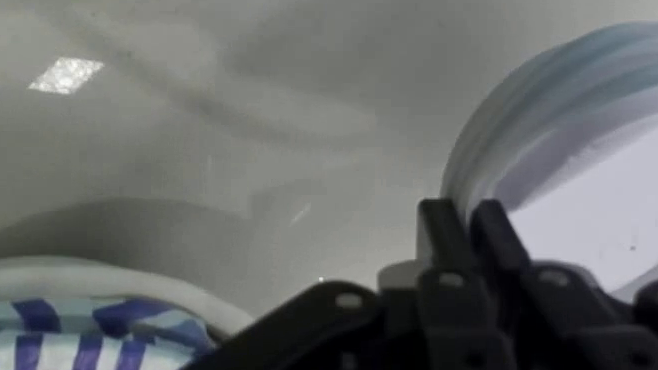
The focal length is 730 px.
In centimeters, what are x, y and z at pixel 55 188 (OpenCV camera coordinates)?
(-7.5, 0.1, 20.2)

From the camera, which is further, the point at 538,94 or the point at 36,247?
the point at 36,247

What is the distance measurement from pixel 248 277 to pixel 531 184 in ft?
0.358

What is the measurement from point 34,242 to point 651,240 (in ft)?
0.547

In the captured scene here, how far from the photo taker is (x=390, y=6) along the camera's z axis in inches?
8.50

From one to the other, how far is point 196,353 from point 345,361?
54mm

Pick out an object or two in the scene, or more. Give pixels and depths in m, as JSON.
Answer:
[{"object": "white bowl", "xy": [637, 179], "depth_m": 0.176}]

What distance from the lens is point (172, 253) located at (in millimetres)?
226

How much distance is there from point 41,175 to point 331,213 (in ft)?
0.296

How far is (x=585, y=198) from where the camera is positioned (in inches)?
6.89

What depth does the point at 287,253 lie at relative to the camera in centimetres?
24.3

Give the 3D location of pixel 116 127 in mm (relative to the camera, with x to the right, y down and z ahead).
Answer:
(-58, -16, 201)

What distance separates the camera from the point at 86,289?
0.160 meters

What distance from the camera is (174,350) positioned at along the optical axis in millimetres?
155

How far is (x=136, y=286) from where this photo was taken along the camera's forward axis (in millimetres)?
170

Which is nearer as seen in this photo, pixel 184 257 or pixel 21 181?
pixel 21 181

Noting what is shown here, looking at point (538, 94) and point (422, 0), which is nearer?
point (538, 94)

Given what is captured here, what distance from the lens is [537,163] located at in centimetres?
15.9
